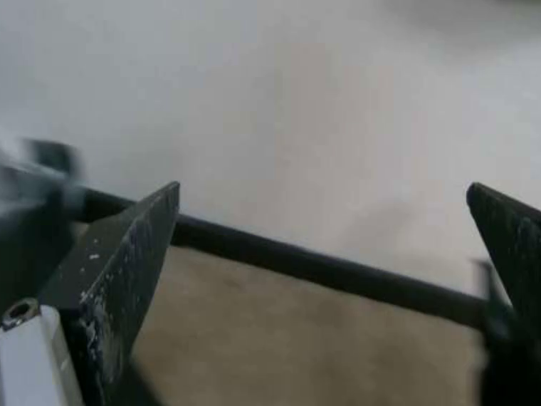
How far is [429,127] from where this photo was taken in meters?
0.365

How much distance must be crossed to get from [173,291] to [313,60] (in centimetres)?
30.8

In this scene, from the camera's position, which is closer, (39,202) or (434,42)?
(434,42)

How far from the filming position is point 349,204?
443mm

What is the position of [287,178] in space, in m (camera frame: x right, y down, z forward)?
(0.021, -0.023, 0.428)

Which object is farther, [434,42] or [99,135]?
[99,135]

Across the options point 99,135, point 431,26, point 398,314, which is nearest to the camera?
point 431,26

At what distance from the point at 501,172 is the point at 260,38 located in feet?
0.990

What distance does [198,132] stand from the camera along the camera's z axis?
1.310 feet

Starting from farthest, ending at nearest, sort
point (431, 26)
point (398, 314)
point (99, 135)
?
1. point (398, 314)
2. point (99, 135)
3. point (431, 26)

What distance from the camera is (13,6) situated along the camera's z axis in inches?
13.34

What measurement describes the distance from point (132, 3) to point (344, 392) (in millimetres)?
439

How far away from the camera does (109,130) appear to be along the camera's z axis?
413 mm

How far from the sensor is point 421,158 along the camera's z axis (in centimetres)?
39.0

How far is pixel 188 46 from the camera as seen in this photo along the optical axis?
34.0cm

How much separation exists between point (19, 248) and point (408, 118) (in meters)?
0.455

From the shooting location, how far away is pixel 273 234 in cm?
49.3

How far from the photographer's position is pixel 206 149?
1.357 ft

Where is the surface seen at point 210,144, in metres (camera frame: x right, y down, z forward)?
(-0.069, -0.051, 0.409)

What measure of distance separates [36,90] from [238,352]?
13.15 inches

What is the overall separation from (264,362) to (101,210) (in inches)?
10.72

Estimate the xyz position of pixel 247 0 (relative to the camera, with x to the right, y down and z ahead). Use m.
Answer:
(-0.020, -0.136, 0.308)

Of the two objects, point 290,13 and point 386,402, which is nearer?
point 290,13
